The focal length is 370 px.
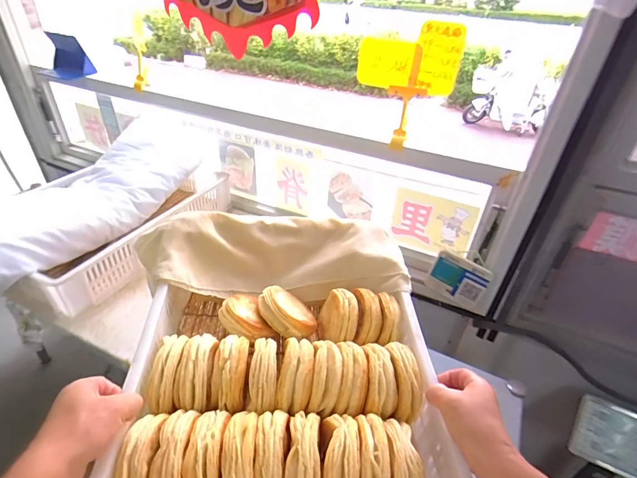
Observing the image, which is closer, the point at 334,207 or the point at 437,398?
the point at 437,398

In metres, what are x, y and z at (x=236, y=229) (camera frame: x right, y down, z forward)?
(-0.158, -0.019, 0.715)

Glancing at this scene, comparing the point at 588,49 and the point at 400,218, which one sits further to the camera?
the point at 400,218

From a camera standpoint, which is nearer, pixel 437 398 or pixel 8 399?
pixel 437 398

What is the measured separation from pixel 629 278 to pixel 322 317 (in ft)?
2.54

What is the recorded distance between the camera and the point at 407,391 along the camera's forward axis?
51.2cm

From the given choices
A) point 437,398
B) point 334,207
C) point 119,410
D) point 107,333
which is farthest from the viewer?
point 334,207

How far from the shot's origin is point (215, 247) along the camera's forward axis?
0.69 m

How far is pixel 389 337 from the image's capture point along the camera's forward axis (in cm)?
60.1

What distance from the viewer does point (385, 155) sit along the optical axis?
3.099ft

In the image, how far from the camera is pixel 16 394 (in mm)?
1795

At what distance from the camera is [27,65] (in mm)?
1507

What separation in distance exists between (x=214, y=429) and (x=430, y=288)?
73.8cm

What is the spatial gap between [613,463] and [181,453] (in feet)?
3.69

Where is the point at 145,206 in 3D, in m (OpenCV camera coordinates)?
(-0.496, -0.093, 1.054)

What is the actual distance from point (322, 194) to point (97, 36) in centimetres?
103.6

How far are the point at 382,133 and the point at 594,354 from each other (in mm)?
796

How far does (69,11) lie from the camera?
1293 mm

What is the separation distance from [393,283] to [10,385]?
207.1 centimetres

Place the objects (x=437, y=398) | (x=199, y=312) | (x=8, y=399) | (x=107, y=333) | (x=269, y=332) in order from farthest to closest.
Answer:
(x=8, y=399)
(x=107, y=333)
(x=199, y=312)
(x=269, y=332)
(x=437, y=398)

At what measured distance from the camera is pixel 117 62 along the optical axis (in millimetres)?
1391

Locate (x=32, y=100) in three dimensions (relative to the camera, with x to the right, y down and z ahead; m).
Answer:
(-1.204, -0.581, 1.547)

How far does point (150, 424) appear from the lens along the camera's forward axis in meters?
0.44
